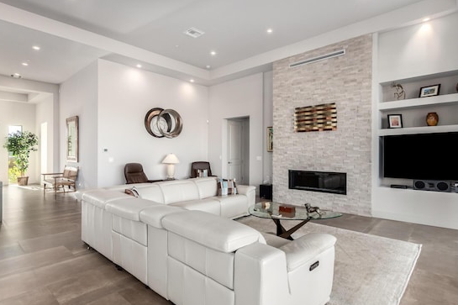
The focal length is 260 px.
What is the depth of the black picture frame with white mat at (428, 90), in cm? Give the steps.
Opposite edges: (419, 92), (440, 89)
Actual span ≈ 36.4 cm
Span in pixels = √((440 - 419)² + (92 - 89)²) = 21 px
Depth = focal length · actual span / span in pixels = 260 · 36.4 / 21 = 450.7 cm
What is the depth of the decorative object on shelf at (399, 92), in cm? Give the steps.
Opposite edges: (396, 83), (400, 99)
Actual span ≈ 32.7 cm
Span in pixels = √((400 - 396)² + (99 - 83)²) = 16 px
Depth = focal length · actual span / span in pixels = 260 · 32.7 / 16 = 531.4 cm
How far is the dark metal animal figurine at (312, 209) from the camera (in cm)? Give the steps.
Opposite edges: (304, 204), (321, 214)
Actual span ≈ 25.4 cm
Span in pixels = √((321 - 304)² + (214 - 204)²) = 20 px
Depth = focal length · actual span / span in pixels = 260 · 25.4 / 20 = 330.2 cm
